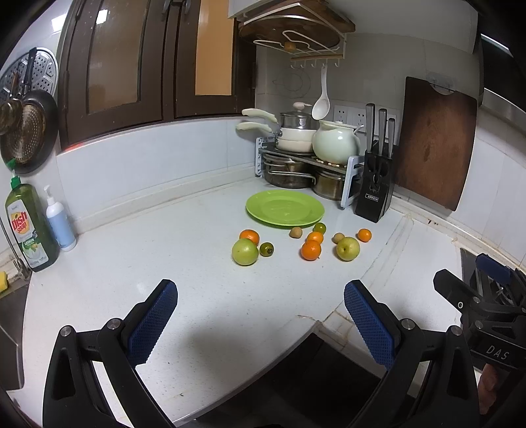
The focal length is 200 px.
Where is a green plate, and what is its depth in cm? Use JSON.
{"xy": [291, 208], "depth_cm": 58.6}
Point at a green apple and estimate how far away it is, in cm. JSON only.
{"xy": [347, 249], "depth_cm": 37.6}
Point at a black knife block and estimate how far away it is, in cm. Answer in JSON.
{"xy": [375, 197], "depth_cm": 51.9}
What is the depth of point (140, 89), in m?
0.458
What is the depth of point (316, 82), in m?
0.613
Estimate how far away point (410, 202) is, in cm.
58.3
